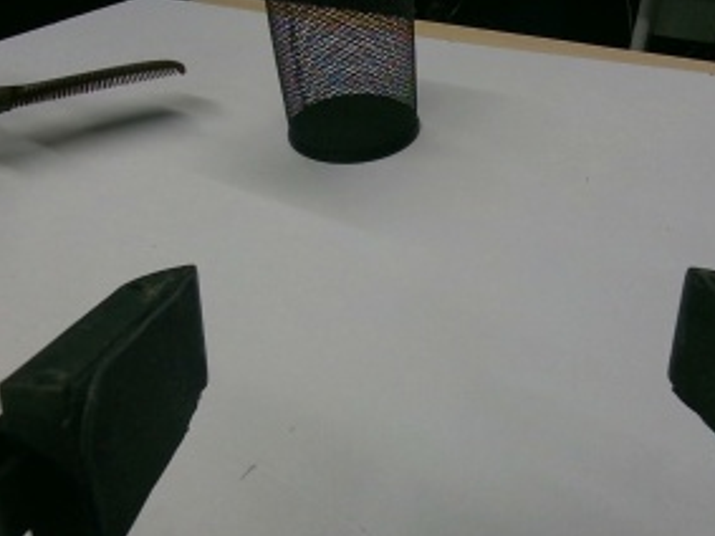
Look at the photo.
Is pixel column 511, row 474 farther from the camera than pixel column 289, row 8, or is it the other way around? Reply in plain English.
Pixel column 289, row 8 is more distant.
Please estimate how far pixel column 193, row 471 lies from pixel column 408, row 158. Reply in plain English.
Roughly 20.7 centimetres.
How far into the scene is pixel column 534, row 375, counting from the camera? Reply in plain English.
Depth: 19.7 centimetres.
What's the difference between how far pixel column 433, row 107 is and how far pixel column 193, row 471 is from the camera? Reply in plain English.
18.3 centimetres more distance.
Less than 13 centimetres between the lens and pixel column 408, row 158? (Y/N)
N
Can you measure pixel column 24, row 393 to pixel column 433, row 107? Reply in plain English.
The distance is about 34.2 centimetres.
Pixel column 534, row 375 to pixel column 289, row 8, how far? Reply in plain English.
20.7 centimetres or so.
